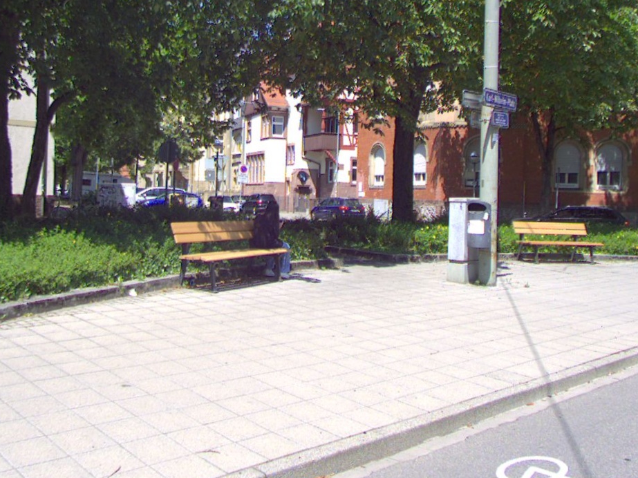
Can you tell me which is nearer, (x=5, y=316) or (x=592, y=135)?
(x=5, y=316)

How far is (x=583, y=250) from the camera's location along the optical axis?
671 inches

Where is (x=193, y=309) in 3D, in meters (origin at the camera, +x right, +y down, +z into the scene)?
(-1.35, 0.73, 7.33)

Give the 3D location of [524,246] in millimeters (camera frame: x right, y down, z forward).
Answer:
(4369, 132, 15669)

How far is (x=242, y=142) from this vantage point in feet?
218

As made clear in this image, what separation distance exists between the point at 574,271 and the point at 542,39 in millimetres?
6894

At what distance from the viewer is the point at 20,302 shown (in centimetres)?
641

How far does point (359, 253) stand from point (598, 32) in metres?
6.71

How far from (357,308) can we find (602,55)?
11.2 m

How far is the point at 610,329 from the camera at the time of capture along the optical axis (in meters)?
8.16

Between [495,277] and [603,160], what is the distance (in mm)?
29228

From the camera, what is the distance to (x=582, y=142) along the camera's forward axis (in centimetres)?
3767

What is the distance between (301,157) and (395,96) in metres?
41.4

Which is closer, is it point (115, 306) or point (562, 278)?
point (115, 306)

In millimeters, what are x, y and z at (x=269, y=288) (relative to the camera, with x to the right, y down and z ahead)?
(-668, 623, 9078)

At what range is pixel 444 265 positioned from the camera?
13.4 metres

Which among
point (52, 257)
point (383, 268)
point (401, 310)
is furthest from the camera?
point (383, 268)

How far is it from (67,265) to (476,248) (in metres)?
6.69

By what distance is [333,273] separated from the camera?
11.0 m

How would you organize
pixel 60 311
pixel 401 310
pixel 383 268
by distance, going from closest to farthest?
pixel 60 311 < pixel 401 310 < pixel 383 268

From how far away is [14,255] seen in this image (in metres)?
7.30

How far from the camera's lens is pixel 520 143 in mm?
37308

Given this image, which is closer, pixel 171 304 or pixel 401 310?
pixel 171 304
